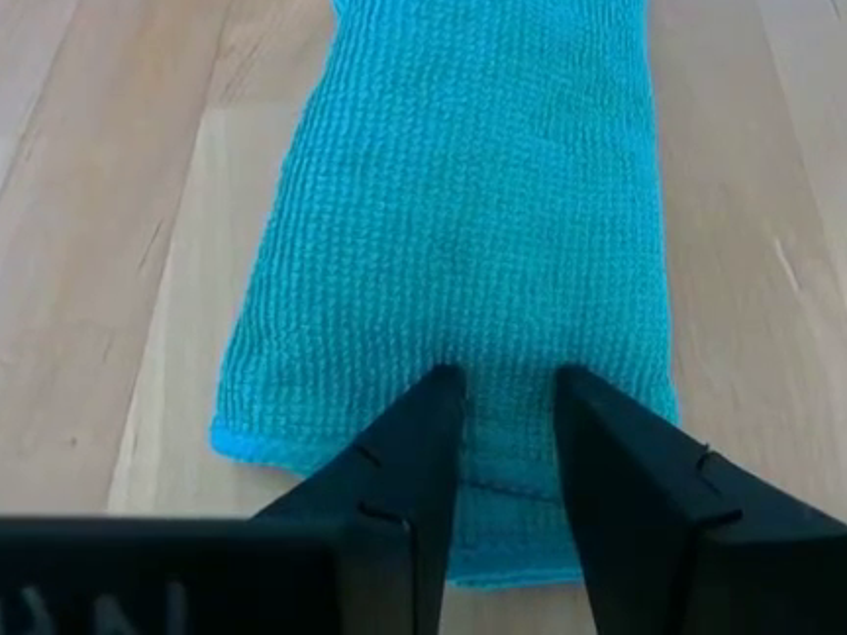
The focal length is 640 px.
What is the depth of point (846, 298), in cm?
12.5
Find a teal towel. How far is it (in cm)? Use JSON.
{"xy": [461, 251], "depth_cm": 11.5}
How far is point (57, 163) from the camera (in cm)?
15.8
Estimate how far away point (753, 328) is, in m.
0.124
